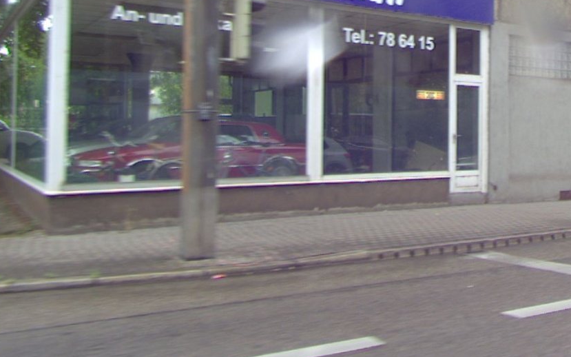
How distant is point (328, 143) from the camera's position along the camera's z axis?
64.8 ft

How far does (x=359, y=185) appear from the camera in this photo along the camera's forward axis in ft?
39.8

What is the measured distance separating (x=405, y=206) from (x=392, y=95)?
4.84 metres

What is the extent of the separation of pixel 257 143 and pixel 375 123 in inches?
228

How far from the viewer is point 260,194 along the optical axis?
448 inches

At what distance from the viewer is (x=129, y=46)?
19018 mm

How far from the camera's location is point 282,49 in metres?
18.8

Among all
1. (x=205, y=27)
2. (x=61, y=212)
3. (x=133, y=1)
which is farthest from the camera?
(x=133, y=1)

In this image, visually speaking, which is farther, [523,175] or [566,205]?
[523,175]

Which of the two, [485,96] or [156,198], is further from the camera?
[485,96]

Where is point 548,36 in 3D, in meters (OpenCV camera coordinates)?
(5.73, -2.97, 13.97)

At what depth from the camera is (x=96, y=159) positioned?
37.5 feet

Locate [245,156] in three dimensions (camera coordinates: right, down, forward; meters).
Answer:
(-0.67, -0.38, 12.35)

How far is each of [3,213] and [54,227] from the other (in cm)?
281

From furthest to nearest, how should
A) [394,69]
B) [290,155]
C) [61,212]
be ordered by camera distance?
[394,69]
[290,155]
[61,212]

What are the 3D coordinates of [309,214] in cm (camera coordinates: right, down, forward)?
(43, 58, 1168)

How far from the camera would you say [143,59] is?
20.6m

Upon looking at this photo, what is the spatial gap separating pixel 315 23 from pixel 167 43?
7359 millimetres

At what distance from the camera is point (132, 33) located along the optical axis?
1626cm

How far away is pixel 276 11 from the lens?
12.5 m

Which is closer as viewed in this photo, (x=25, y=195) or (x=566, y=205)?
(x=25, y=195)

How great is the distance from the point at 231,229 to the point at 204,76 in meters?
2.89

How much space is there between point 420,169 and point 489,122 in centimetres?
198
